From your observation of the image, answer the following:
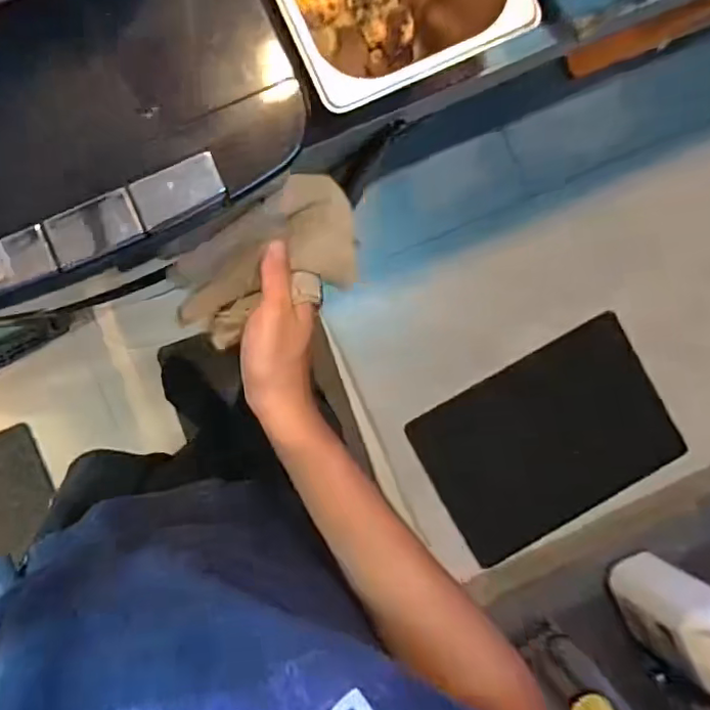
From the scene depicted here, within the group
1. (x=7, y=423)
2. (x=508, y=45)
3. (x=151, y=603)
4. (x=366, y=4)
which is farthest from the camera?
(x=7, y=423)

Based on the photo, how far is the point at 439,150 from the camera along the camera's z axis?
1.735m

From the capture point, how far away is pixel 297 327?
0.417m

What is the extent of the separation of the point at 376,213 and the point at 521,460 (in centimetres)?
80.2

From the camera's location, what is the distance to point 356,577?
0.426 meters

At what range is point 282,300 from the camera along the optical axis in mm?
408

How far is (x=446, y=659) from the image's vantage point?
0.415m

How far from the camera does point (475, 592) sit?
157.2 centimetres

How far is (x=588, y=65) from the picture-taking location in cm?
140.5

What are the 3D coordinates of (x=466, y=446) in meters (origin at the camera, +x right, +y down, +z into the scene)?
(0.273, 0.229, 1.787)

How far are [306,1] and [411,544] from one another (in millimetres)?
444

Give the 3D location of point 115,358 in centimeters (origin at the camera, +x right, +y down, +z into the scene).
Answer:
(-56.6, 0.3, 131.4)

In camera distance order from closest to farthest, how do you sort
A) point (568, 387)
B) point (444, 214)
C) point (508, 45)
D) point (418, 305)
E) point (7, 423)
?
point (508, 45) < point (7, 423) < point (568, 387) < point (444, 214) < point (418, 305)

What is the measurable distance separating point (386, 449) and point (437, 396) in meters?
0.705

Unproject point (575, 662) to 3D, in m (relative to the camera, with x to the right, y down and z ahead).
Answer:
(0.330, 0.481, 1.145)

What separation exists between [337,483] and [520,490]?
1.412 meters

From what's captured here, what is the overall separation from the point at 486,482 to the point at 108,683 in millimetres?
1549

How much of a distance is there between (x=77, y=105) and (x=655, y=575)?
1451 mm

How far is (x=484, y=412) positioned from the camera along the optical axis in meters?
1.752

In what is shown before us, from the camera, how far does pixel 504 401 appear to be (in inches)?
68.01

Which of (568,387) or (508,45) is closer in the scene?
(508,45)

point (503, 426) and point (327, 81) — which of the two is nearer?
point (327, 81)

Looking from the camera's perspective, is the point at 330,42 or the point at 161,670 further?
the point at 330,42
